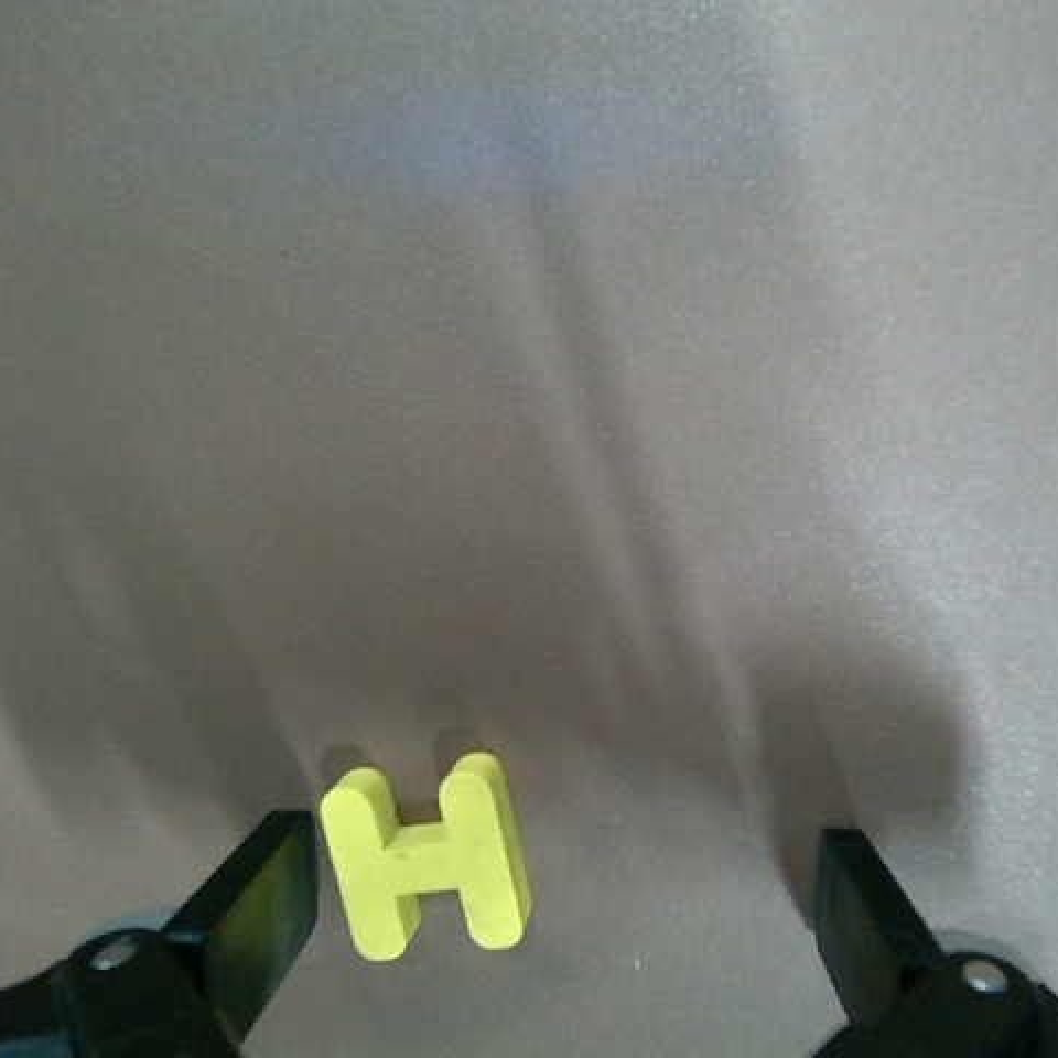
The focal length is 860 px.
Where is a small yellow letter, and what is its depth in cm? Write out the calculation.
Pixel: (386, 860)
Edge pixels: (336, 870), (520, 847)
Size in the image = sqrt((520 - 336)^2 + (870 - 847)^2) = 185 px
Actual size ≈ 3.0 cm
Depth = focal length * actual size / size in the image = 860 * 3.0 / 185 = 13.9 cm
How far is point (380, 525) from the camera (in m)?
0.14
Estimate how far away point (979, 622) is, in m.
0.13
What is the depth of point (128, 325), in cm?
13.3
